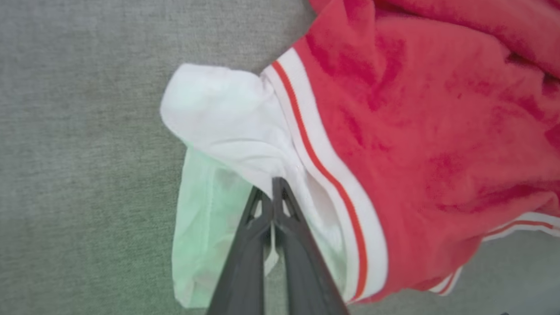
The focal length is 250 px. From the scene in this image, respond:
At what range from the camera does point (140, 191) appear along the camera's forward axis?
0.120 m

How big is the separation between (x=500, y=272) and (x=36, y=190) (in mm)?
288

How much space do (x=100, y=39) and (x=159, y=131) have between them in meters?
0.058

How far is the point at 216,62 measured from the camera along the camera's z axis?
0.132 m

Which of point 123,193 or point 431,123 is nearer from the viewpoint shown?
point 123,193

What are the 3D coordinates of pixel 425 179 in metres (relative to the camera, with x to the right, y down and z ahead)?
(0.091, 0.014, 0.156)

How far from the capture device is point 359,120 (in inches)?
5.46

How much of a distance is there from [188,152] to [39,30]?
0.099m

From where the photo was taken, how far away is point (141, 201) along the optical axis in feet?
0.393

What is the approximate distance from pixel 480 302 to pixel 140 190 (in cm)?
23.4

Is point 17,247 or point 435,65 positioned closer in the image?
point 17,247

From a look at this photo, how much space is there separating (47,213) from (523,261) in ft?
0.998

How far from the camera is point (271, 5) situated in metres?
0.143

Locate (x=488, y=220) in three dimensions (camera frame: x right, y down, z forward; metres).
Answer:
(0.127, 0.039, 0.151)

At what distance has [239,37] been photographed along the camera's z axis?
5.37 inches

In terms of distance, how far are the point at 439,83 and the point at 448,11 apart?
0.155ft

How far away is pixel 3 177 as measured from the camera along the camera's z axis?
10.5 cm

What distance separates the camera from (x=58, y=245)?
0.110 m

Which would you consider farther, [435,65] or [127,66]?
[435,65]

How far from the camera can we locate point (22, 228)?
106 millimetres

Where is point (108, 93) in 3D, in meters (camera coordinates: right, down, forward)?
(-0.086, -0.032, 0.118)
